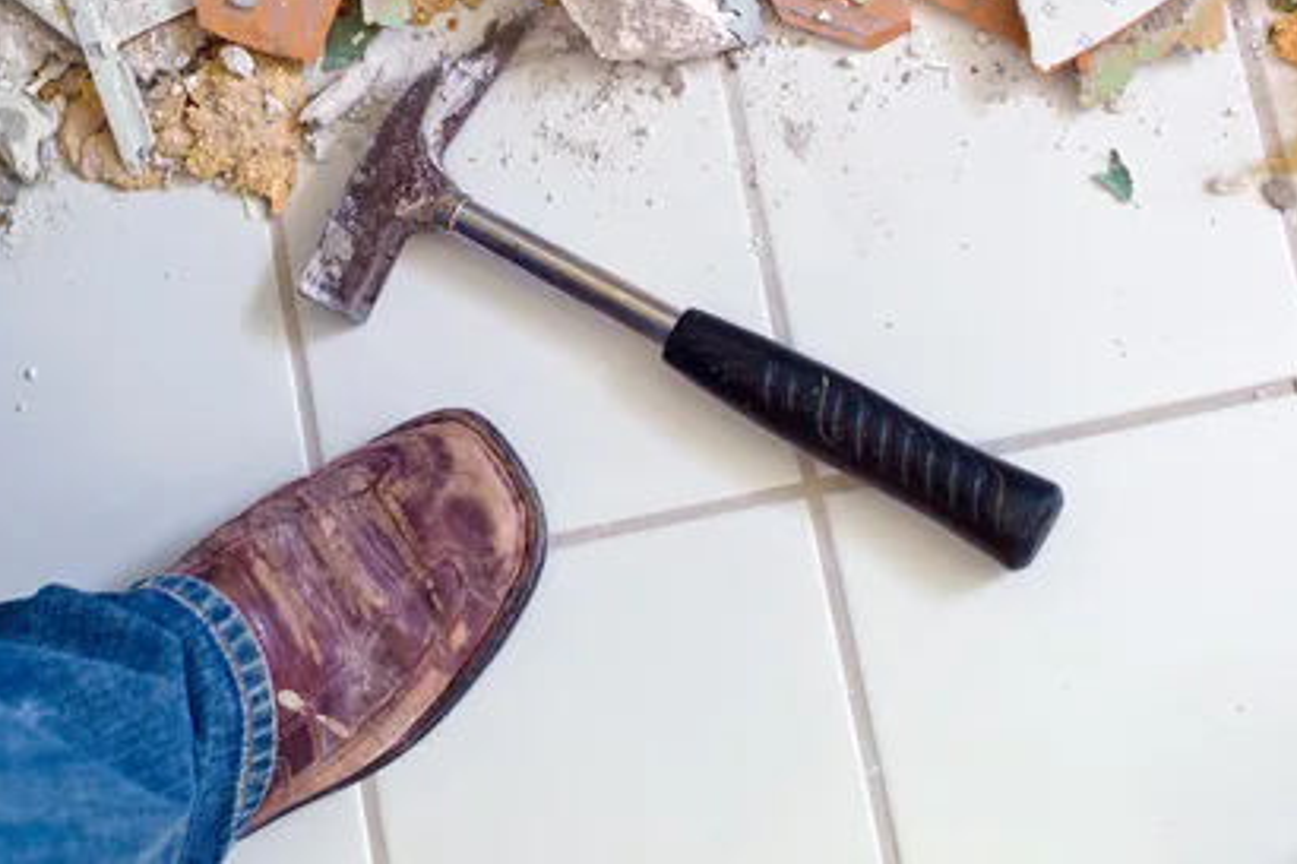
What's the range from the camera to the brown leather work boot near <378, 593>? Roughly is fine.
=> about 0.96 meters
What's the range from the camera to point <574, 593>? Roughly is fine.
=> about 0.96 meters
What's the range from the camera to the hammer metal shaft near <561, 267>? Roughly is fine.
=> about 0.94 meters
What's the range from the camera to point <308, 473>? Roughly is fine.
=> about 0.99 meters
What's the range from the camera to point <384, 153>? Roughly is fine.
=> about 0.97 meters
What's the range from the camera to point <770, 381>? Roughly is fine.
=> about 0.92 meters
